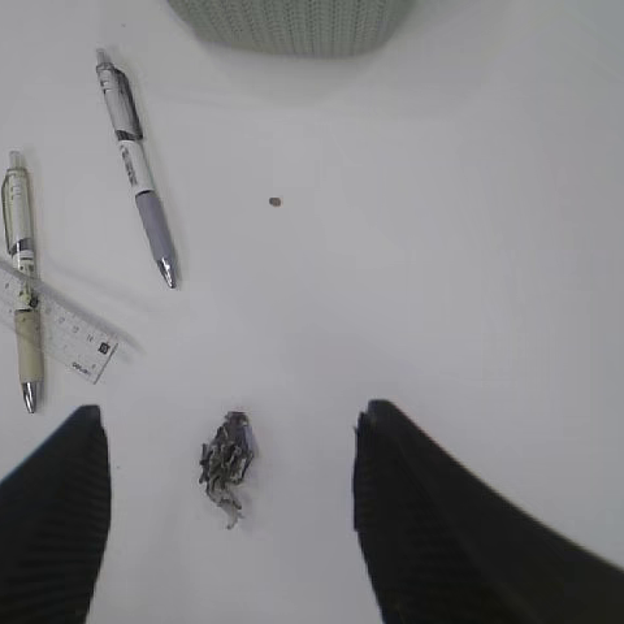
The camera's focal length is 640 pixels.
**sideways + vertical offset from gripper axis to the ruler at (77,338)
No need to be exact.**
Left: 3 in and down: 4 in

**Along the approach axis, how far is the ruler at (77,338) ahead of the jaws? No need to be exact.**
Roughly 8 in

